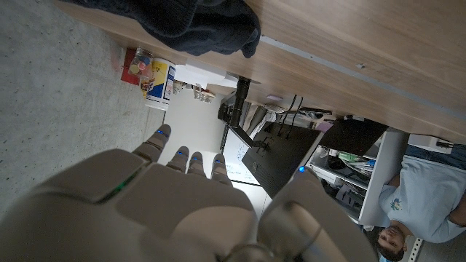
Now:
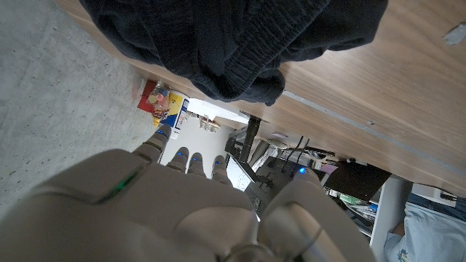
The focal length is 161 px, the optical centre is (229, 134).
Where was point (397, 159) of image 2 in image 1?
[393, 109]
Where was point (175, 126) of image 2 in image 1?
[163, 97]
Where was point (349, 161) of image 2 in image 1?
[346, 118]
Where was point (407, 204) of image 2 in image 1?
[404, 156]
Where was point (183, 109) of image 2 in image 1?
[169, 78]
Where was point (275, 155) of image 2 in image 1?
[273, 120]
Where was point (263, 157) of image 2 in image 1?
[261, 123]
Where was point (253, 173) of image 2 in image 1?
[249, 139]
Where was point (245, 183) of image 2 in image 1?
[245, 151]
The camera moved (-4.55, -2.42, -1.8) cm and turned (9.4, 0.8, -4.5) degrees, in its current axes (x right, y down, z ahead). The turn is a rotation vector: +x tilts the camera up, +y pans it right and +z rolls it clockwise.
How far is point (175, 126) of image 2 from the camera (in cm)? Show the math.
In image 1: (163, 97)
Lens distortion: small
Without the rotation = (163, 97) rotated by (-9.4, -0.8, 4.5) degrees = (164, 119)
Shift in x = 164 - 175 = -11 px
Pixels from centre = 164 - 229 = -65 px
Depth = (focal length * move right - pixels from centre * move ahead) / shift = (161 * (-4.55) - (-65) * (-1.8)) / (-11) = (-732.55 - 117) / (-11) = -849.55 / (-11) = 77.2 cm
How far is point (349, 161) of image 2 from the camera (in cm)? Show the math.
In image 1: (346, 118)
Lens distortion: small
Without the rotation = (346, 118) rotated by (-9.4, -0.8, 4.5) degrees = (343, 154)
Shift in y = 154 - 161 = -7 px, too small to triangulate
Estimated depth: about 92.1 cm
